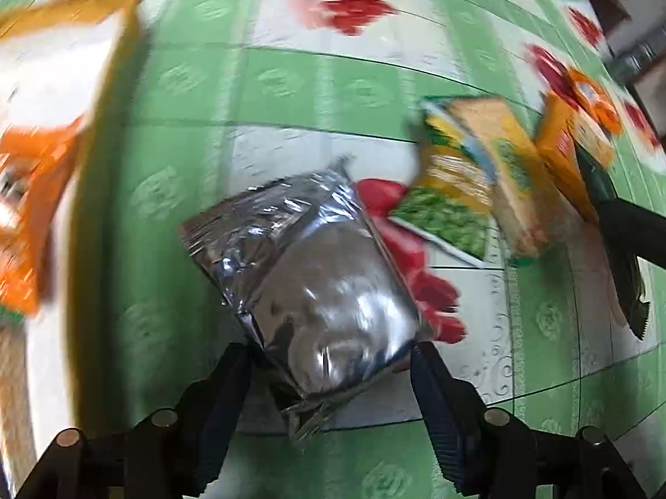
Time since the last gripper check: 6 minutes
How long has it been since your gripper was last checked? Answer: It has been 6 minutes since the last gripper check.
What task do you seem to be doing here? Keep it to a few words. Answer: Picking up packets from a table
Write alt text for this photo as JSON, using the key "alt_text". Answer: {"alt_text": "A black gripper at a shiny silver packet on a green and white patterned tablecloth, with other colourful packets nearby"}
Can the hand, opened 3.7 cm, get around the silver foil snack packet at (313, 279)? Answer: No.
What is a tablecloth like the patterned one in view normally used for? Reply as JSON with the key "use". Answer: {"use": "covering and protecting a table"}
Compute the real length of the silver foil snack packet at (313, 279). Answer: 7.5 cm.
the depth at the silver foil snack packet at (313, 279)? Answer: 10.6 cm.
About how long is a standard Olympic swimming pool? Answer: An Olympic swimming pool is 50 metres long.
